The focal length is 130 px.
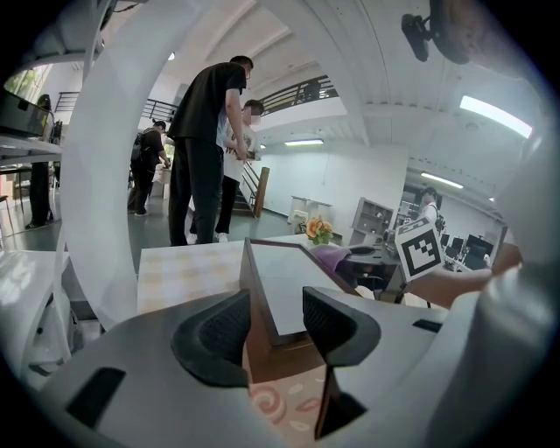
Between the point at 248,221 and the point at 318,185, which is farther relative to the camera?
the point at 318,185

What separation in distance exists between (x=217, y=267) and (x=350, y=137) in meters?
3.90

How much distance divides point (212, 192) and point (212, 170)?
0.14 meters

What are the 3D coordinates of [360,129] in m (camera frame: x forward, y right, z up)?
(1.950, 1.599, 1.823)

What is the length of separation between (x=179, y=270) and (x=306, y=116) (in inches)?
122.41

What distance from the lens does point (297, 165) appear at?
150.69 inches

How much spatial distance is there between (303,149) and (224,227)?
3.48 meters

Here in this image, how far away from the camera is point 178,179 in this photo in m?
0.76

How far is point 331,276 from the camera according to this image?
0.18m

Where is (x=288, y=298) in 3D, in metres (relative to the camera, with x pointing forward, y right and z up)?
(0.127, 0.012, -0.078)

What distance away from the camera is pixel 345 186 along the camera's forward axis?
298.2 centimetres

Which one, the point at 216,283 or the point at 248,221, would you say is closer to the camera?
the point at 216,283

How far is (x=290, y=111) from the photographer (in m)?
2.45

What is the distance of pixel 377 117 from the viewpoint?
152.2cm

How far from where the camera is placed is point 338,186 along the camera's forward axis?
122.05 inches

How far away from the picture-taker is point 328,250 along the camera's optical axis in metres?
0.23

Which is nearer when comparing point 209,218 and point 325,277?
point 325,277

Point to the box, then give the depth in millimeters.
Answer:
(288, 284), 152 millimeters
